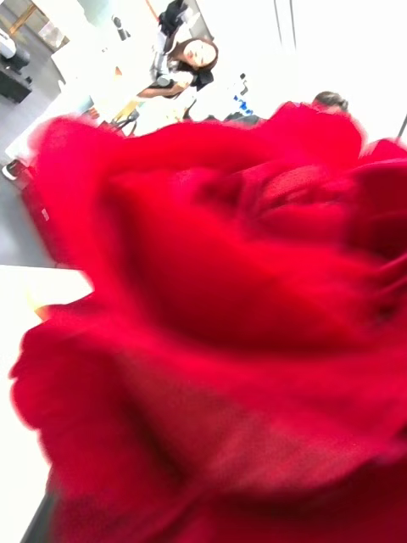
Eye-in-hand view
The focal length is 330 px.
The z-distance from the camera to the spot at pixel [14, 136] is 2.61 m.
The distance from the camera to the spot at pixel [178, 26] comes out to 1.79 m.
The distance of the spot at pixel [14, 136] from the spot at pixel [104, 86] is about 1.10 m.
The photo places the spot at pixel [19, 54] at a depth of 2.99 m.
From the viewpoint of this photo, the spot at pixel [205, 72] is 2.10 m away.
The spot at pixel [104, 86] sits 1.98 m from the camera.
